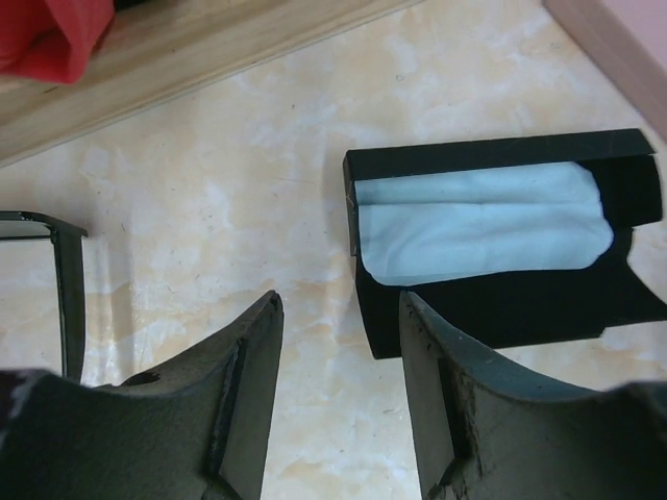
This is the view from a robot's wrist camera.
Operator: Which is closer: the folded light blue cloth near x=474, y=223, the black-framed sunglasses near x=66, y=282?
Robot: black-framed sunglasses
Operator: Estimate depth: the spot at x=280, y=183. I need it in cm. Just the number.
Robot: 22.0
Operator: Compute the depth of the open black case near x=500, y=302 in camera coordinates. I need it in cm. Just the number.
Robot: 21.5
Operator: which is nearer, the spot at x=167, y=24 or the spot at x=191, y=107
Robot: spot at x=167, y=24
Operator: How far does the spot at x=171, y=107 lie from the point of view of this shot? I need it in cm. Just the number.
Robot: 21.9
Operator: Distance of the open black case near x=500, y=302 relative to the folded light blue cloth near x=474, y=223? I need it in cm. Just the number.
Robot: 4.4
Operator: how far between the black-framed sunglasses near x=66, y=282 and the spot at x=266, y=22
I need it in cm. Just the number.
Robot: 15.1
